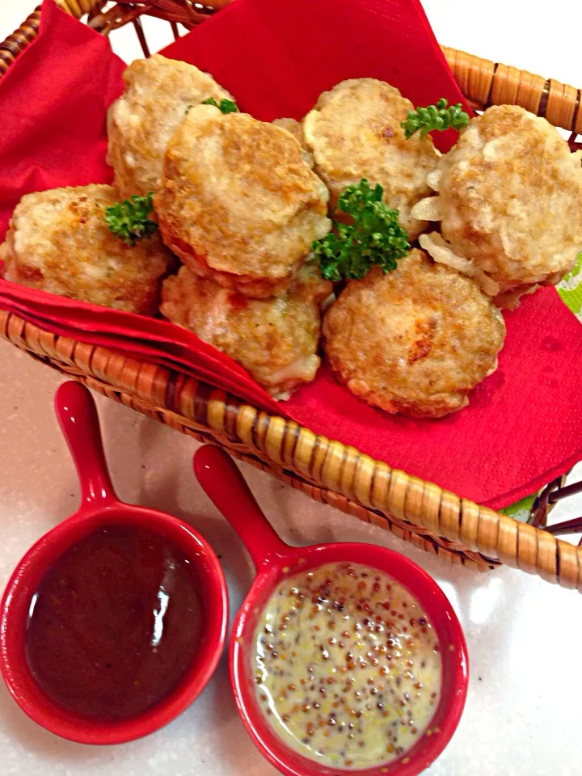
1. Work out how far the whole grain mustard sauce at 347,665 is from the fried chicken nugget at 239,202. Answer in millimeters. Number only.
121
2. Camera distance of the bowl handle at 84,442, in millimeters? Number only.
254
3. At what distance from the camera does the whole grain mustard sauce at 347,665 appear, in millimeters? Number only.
236
